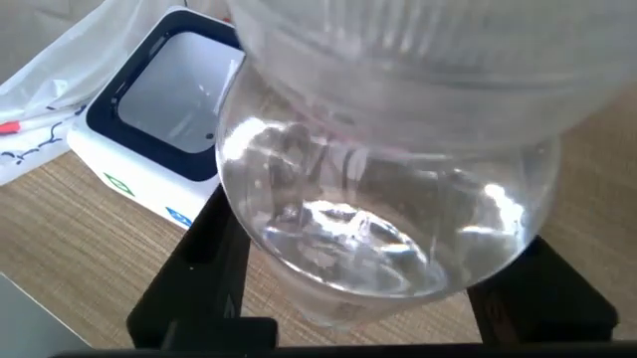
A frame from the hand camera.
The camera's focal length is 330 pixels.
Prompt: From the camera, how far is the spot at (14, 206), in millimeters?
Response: Looks like 212 mm.

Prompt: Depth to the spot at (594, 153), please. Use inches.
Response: Maybe 9.0 in.

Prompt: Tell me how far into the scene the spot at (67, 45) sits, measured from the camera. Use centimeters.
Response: Approximately 17.9 cm.

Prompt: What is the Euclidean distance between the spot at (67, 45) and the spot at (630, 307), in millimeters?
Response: That's roughly 354 mm.

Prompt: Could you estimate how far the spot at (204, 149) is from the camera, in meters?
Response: 0.167 m.

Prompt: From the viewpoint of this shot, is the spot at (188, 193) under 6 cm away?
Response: no

